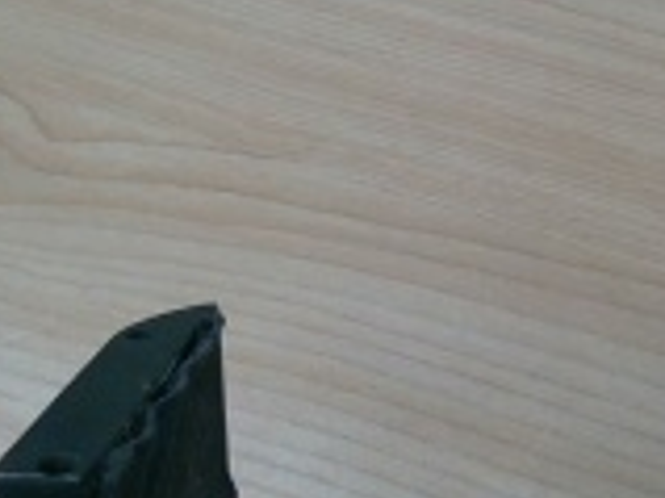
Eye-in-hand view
How far are pixel <545, 27> and pixel <94, 85> from each other (centimeters)? Digits only.
12.7
How far are pixel <211, 479> and pixel <466, 286> from each other (centimeters)? Digits only.
11.0
How far are pixel <449, 491> and pixel <89, 433> from each other (centimeters)? Digits only.
10.4
Which is at a greater distance from the camera, pixel <449, 491> or pixel <94, 85>?
pixel <94, 85>
Measure how much further back pixel <545, 27> is relative to pixel <545, 228>. In centimeters, please. Digits only.
5.1
Tell me the distance from the camera to pixel <89, 433>. In centimeters, please. Digits only.
7.5
Give me the depth of pixel <211, 479>. In centimeters, please. Digits only.
9.7
